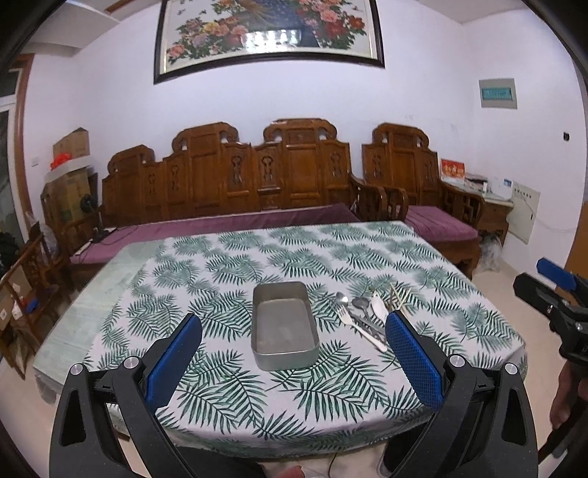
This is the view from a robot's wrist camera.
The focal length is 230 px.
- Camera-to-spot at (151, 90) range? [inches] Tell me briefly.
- Depth: 47.0 inches.
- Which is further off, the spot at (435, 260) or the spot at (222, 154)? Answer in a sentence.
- I think the spot at (222, 154).
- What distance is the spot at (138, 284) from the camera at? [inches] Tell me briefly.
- Depth: 24.3 inches.
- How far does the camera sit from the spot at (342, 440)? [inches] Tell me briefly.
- Around 10.8 inches.
